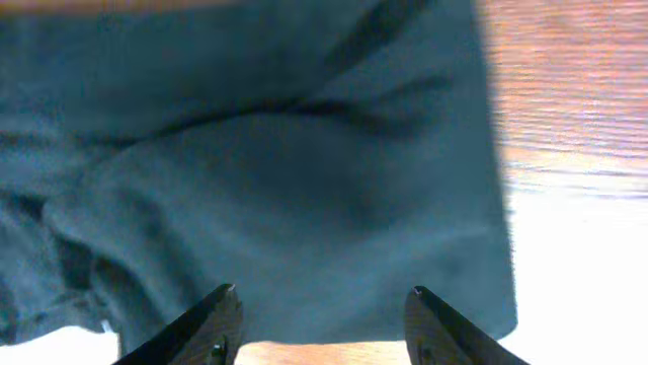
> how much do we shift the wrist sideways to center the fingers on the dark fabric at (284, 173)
left: 1.7cm
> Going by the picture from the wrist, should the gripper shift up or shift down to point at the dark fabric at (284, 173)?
up
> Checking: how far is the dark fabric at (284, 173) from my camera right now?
about 14.6cm
